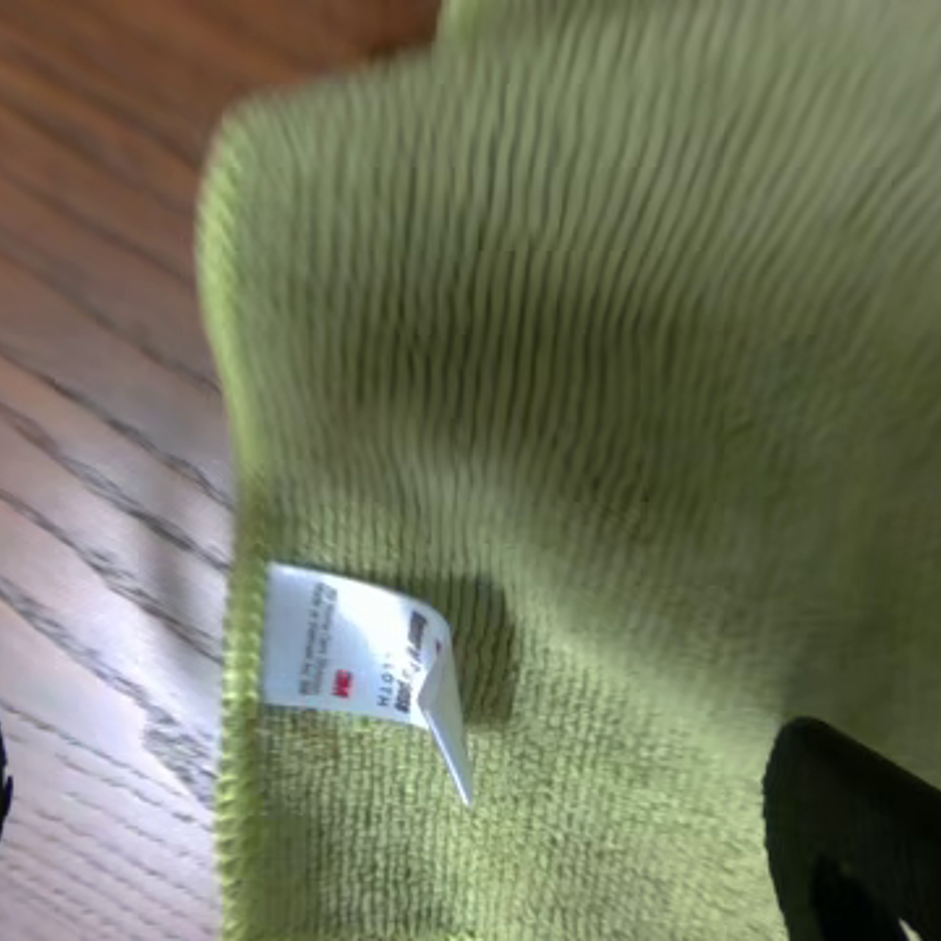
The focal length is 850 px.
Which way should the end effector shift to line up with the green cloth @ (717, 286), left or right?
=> right
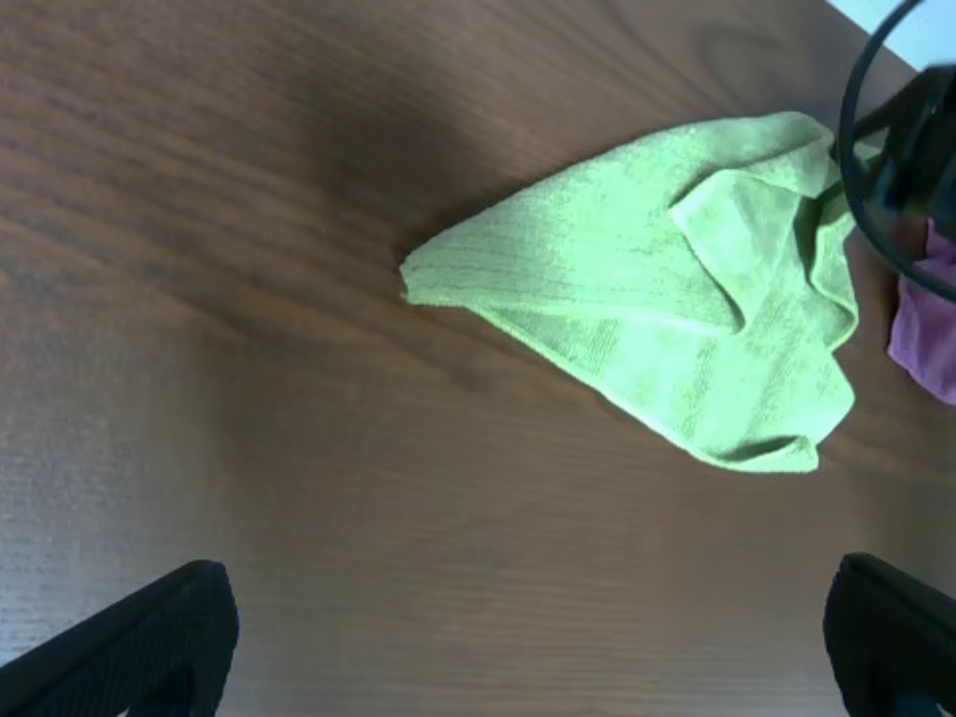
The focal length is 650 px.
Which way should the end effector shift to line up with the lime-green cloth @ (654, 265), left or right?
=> right
